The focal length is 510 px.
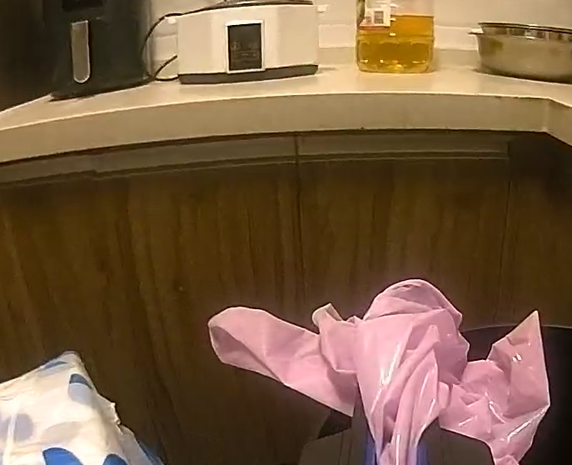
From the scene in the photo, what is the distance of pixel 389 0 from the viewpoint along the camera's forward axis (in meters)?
0.89

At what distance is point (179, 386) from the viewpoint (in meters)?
0.84

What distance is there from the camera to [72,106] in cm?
79.7

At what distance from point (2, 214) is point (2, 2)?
0.52 metres

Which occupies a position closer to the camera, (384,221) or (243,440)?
(384,221)

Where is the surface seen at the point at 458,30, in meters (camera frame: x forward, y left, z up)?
(1.102, -0.385, 0.485)

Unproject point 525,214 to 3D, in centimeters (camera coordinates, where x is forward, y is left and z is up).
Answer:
(68.9, -34.5, 3.0)

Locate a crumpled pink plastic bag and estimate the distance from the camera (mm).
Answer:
(399, 387), 107 mm

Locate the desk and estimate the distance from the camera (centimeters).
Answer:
(249,103), 64.8 centimeters

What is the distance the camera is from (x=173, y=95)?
75.5 centimetres

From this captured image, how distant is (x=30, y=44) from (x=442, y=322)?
1.23m

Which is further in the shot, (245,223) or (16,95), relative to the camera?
(16,95)

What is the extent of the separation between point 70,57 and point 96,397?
74.8 centimetres

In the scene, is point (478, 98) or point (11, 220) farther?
point (11, 220)

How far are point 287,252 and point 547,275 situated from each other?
381 millimetres

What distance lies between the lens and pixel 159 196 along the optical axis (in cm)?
71.5

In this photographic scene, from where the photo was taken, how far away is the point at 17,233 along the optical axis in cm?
74.8

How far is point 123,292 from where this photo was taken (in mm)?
775

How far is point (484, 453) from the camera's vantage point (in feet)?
0.27
